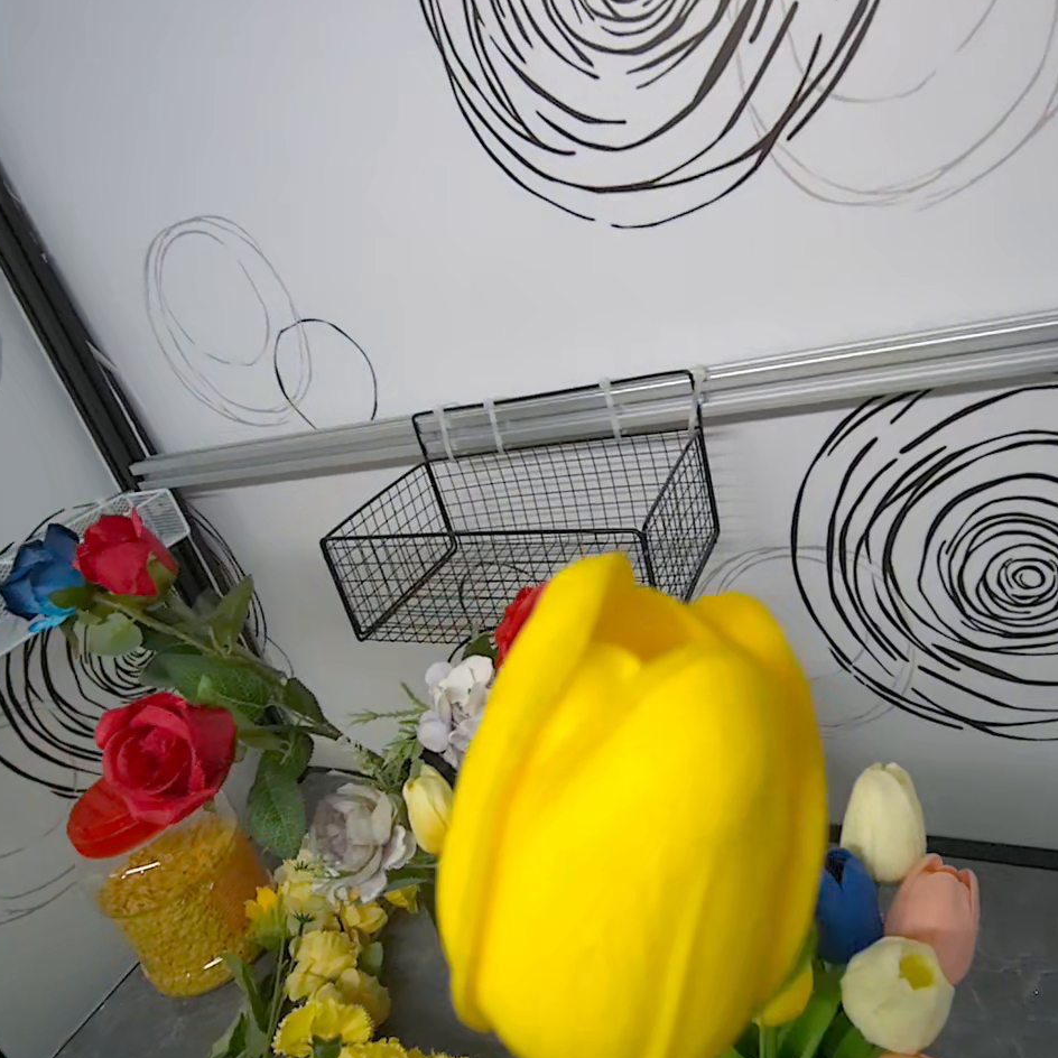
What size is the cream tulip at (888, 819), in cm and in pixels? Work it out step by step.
True size ≈ 3.4 cm
Opposite edges: (855, 853), (916, 793)
Apparent size = √((916 − 855)² + (853 − 793)²) = 86 px
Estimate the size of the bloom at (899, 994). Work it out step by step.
True size ≈ 3.7 cm
Opposite edges: (854, 1023), (940, 970)
Apparent size = √((940 − 854)² + (1023 − 970)²) = 101 px
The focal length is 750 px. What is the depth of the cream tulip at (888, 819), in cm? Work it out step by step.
Distance = focal length × true size ÷ apparent size = 750 × 3.4 ÷ 86 = 29.7 cm
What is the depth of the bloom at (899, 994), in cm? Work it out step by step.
Distance = focal length × true size ÷ apparent size = 750 × 3.7 ÷ 101 = 27.5 cm
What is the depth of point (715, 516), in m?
0.591
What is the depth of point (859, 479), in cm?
58.5
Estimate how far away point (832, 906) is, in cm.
29.5
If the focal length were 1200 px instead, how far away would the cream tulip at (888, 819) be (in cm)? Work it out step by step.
Distance = focal length × true size ÷ apparent size = 1200 × 3.4 ÷ 86 = 47.4 cm
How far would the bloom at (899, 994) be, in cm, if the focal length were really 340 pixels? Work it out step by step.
Distance = focal length × true size ÷ apparent size = 340 × 3.7 ÷ 101 = 12.5 cm
